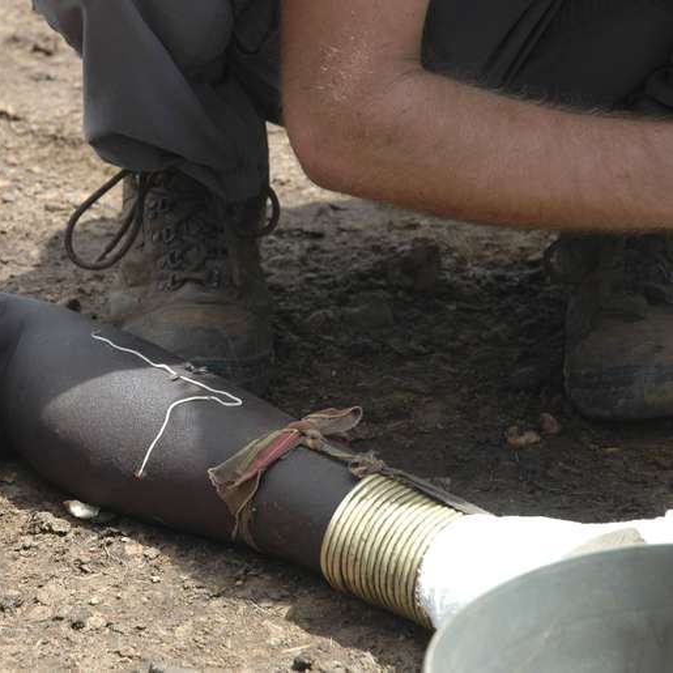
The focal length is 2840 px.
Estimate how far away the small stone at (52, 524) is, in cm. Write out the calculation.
Opposite edges: (28, 522), (71, 526)
Real span ≈ 5.9 cm
Span in pixels = √((71 - 28)² + (526 - 522)²) = 43 px
Depth = focal length · real span / span in pixels = 2840 · 5.9 / 43 = 389.7 cm
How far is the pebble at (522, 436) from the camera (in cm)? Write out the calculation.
Opposite edges: (505, 439), (539, 433)
Real span ≈ 5.2 cm
Span in pixels = √((539 - 505)² + (439 - 433)²) = 35 px
Depth = focal length · real span / span in pixels = 2840 · 5.2 / 35 = 421.9 cm
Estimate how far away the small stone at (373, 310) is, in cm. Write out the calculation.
Opposite edges: (346, 312), (393, 313)
Real span ≈ 8.2 cm
Span in pixels = √((393 - 346)² + (313 - 312)²) = 47 px
Depth = focal length · real span / span in pixels = 2840 · 8.2 / 47 = 495.5 cm
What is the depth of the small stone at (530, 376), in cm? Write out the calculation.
Opposite edges: (509, 377), (547, 377)
Real span ≈ 6.0 cm
Span in pixels = 547 - 509 = 38 px
Depth = focal length · real span / span in pixels = 2840 · 6.0 / 38 = 448.4 cm
